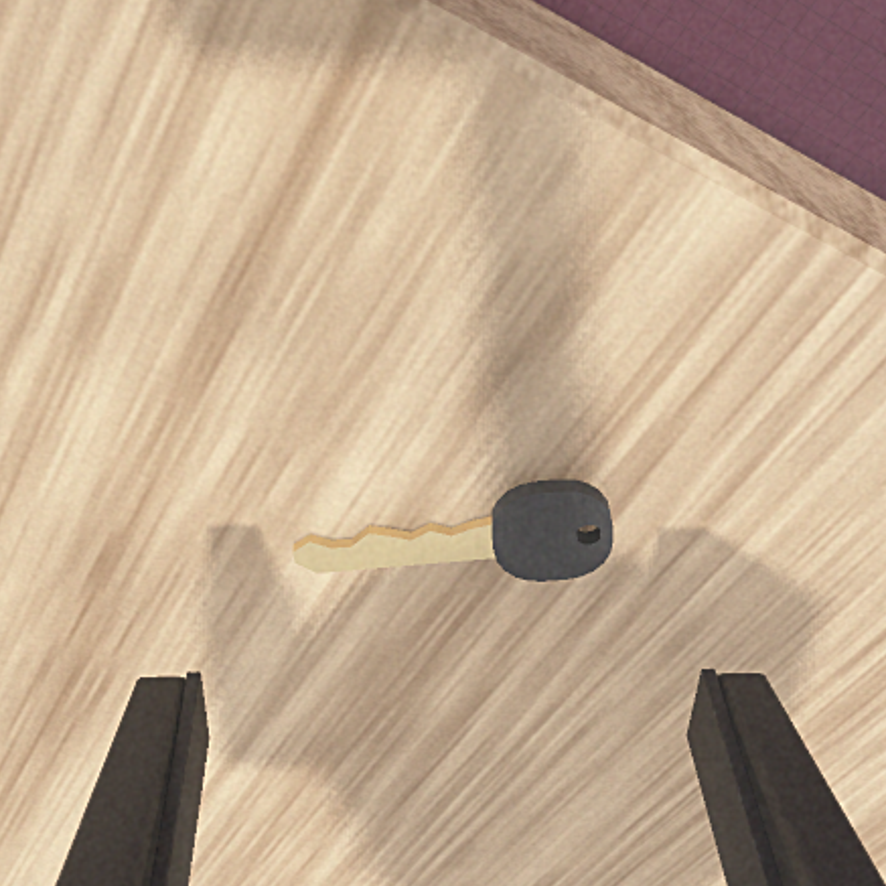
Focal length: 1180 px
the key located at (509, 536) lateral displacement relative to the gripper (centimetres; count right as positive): 1.1
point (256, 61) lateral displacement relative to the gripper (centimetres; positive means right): -2.3
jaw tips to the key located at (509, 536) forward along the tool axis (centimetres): 3.6
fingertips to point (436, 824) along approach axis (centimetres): 4.2
